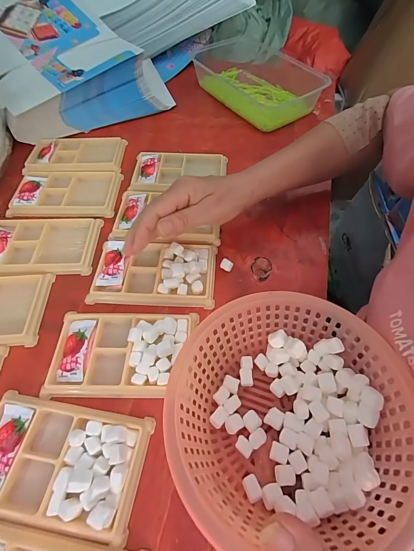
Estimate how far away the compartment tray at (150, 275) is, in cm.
32.5
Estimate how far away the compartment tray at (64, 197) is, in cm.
40.4
